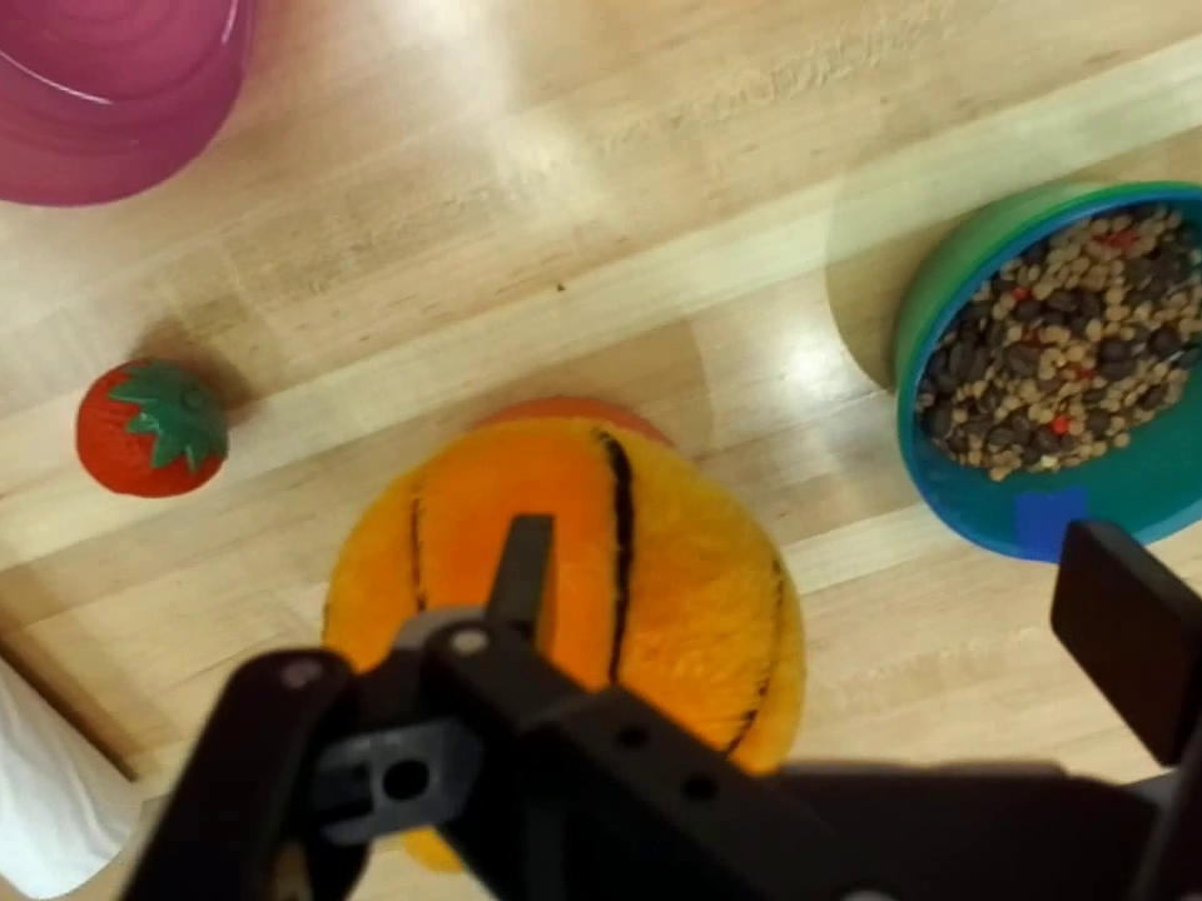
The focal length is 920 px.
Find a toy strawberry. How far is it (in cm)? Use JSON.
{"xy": [152, 427], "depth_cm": 27.4}
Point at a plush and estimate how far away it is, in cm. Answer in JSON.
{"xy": [666, 565], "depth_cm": 19.4}
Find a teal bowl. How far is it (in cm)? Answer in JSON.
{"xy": [1198, 427], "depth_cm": 29.2}
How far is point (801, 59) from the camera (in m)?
0.27
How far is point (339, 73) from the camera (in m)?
0.26
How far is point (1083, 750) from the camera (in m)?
0.41
